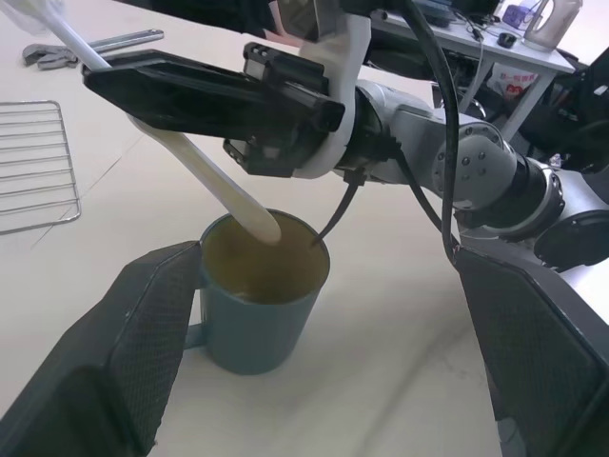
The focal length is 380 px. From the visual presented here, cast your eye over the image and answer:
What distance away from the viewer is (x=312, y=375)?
278mm

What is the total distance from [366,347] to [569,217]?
18.3 centimetres

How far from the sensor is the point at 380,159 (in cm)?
23.3

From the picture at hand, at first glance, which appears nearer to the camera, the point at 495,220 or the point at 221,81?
the point at 221,81

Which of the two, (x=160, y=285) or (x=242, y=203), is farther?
(x=242, y=203)

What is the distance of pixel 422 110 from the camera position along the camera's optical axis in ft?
0.777

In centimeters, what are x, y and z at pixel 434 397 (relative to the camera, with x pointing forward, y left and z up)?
(28.7, -10.0, -12.9)

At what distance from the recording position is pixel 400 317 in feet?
1.081

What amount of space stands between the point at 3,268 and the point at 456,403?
14.70 inches

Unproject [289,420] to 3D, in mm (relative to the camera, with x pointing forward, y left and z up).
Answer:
(254, 10, -130)

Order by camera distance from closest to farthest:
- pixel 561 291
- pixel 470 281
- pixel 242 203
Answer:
pixel 561 291, pixel 470 281, pixel 242 203

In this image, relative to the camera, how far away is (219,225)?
9.44 inches

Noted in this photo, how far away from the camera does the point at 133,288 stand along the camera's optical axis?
0.228 feet

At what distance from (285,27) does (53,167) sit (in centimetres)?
32.8

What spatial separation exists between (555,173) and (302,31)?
22.7 cm

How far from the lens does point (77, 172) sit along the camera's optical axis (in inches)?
15.32

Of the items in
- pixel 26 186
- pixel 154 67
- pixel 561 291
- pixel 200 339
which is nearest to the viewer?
pixel 561 291

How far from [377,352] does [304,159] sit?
0.179 m

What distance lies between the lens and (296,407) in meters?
0.261

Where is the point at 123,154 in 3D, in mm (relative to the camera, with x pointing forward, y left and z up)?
(420, 204, 85)

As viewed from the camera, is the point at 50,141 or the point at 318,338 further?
the point at 50,141

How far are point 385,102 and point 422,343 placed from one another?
20.3 cm

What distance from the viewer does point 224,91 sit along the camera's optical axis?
0.162 m
